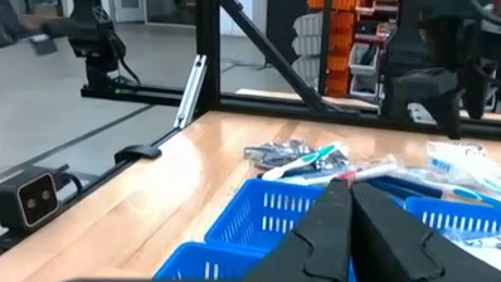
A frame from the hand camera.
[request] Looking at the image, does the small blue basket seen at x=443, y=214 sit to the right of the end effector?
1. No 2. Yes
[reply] 2
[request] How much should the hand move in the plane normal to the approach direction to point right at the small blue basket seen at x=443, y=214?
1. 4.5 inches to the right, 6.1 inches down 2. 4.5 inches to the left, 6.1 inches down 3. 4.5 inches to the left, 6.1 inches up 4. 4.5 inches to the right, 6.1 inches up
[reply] 1
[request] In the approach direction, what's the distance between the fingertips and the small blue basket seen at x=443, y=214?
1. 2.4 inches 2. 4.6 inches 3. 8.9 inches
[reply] 3
